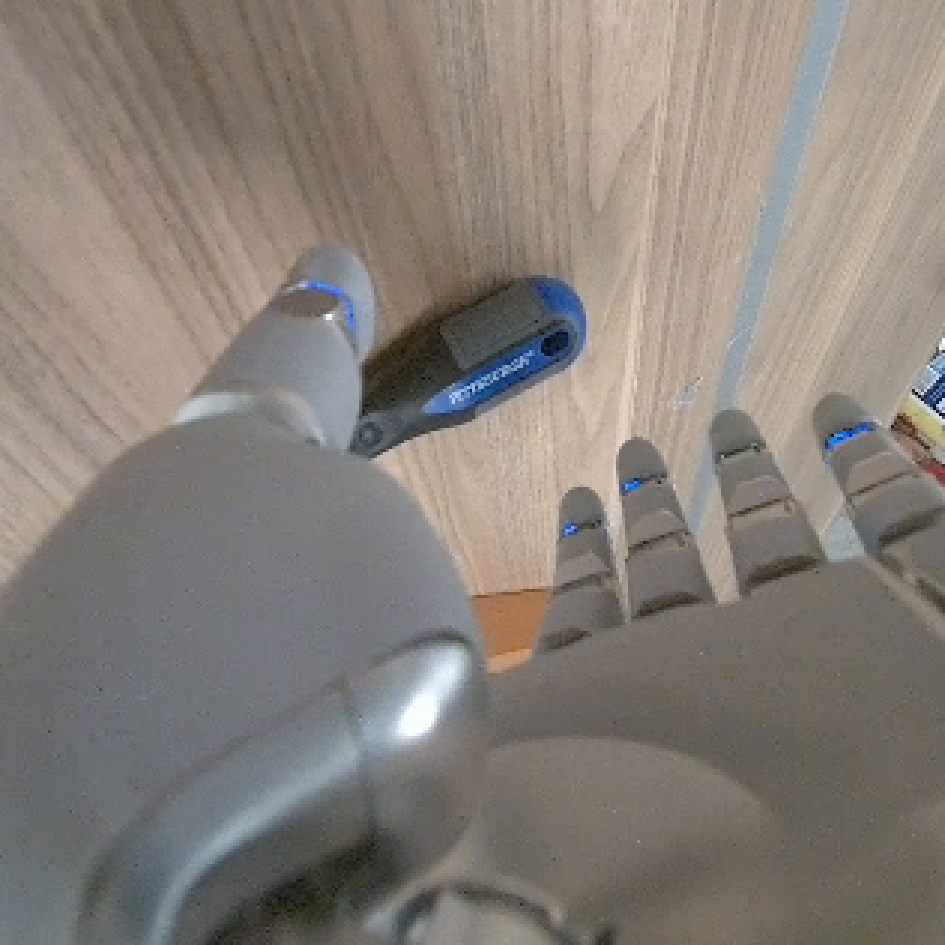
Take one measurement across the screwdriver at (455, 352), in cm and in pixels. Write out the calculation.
Actual size ≈ 3.4 cm
Edges: (437, 318), (486, 410)
Size in pixels = √((486 - 437)² + (410 - 318)²) = 104 px
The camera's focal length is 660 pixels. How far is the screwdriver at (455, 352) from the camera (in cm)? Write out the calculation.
Distance = focal length × actual size / size in pixels = 660 × 3.4 / 104 = 21.6 cm
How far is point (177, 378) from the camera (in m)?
0.20
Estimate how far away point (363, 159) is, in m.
0.18
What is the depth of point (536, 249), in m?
0.24
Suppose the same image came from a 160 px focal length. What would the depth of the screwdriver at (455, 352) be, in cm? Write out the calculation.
Distance = focal length × actual size / size in pixels = 160 × 3.4 / 104 = 5.2 cm
